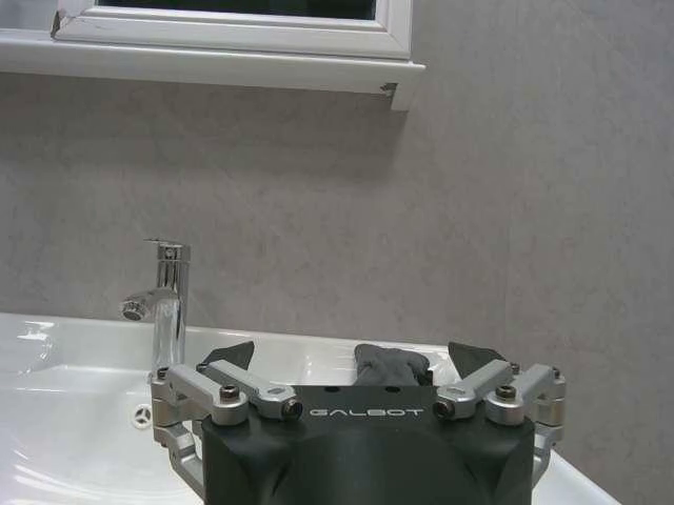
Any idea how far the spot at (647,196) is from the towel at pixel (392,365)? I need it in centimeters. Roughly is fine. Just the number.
48
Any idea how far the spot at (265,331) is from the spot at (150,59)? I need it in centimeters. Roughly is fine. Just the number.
42
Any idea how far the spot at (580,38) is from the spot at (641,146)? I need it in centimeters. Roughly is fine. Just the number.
20
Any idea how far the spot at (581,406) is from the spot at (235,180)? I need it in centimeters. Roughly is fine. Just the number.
64
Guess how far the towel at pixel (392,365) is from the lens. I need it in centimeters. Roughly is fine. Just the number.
53
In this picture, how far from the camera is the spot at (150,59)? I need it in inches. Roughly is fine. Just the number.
22
